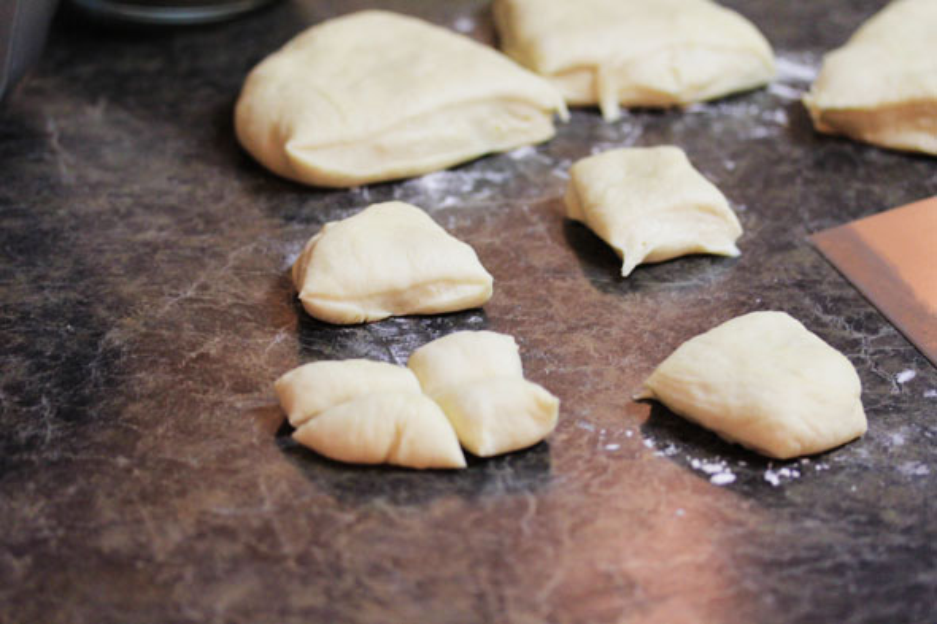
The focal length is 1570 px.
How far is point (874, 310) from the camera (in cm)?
60.7
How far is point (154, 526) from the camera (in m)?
0.518
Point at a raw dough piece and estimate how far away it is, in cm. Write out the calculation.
Pixel: (388, 100)
Edge pixels: (235, 110), (559, 94)
Size in the image = sqrt((559 - 235)**2 + (110 - 94)**2) = 324 px
True size ~ 14.0 cm
Depth = focal length * true size / size in the image = 1570 * 14.0 / 324 = 67.8 cm
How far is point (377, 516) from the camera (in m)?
0.521
